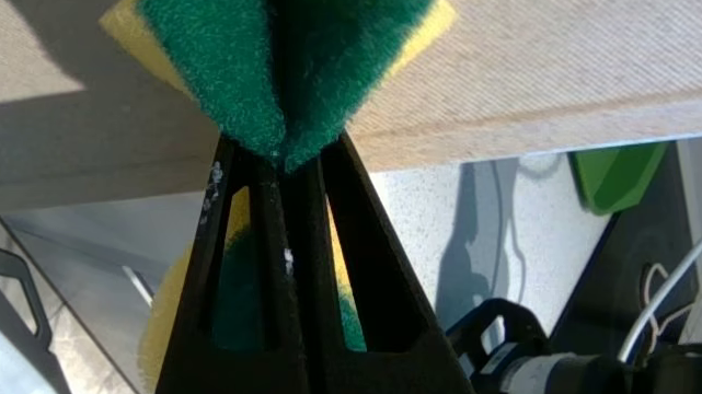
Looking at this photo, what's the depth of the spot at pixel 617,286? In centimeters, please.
Approx. 84.5 centimeters
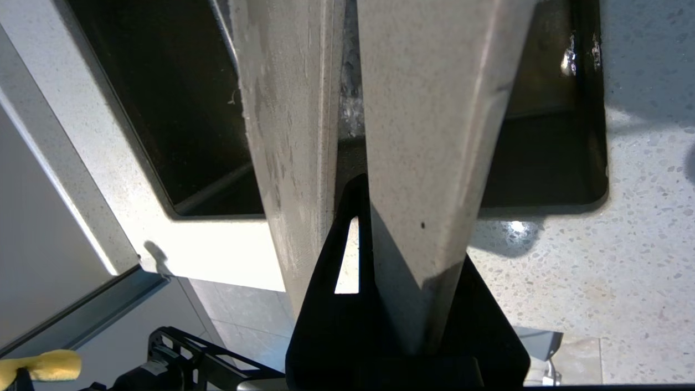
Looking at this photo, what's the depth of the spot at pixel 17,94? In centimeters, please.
Approx. 50.0 centimeters
